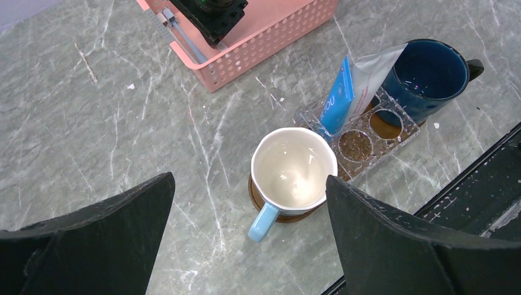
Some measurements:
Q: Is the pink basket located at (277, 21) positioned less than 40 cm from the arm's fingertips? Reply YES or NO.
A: YES
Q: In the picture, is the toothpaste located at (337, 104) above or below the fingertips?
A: Above
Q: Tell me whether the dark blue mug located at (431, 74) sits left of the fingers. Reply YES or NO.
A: NO
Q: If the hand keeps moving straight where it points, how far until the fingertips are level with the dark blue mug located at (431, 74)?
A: About 22.6 cm
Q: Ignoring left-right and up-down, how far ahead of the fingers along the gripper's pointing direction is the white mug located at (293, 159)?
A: About 10.5 cm
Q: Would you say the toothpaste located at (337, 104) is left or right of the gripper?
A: Right
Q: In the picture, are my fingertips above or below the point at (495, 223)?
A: Above
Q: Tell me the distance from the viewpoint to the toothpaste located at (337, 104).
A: About 26.5 cm
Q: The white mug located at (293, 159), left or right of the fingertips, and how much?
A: 4.5 cm right
